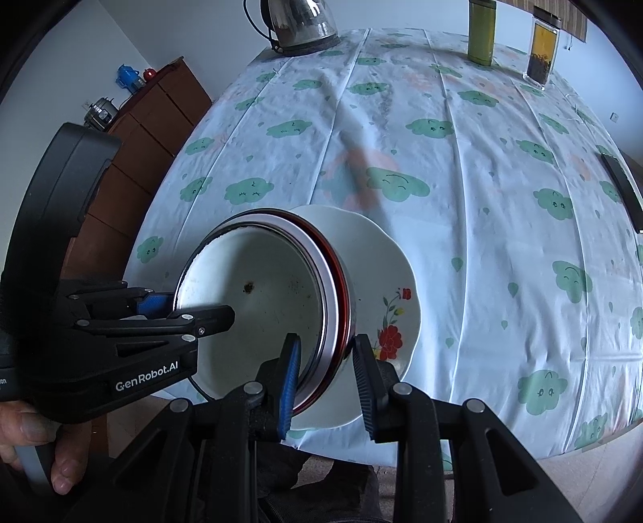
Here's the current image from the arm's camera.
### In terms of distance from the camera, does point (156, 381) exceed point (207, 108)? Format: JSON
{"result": false}

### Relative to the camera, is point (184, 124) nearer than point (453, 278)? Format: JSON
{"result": false}

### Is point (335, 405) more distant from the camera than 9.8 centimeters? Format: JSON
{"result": true}

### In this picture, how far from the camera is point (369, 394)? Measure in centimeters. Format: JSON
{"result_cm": 7.8}

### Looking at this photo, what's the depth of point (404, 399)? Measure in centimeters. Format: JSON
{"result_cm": 7.1}

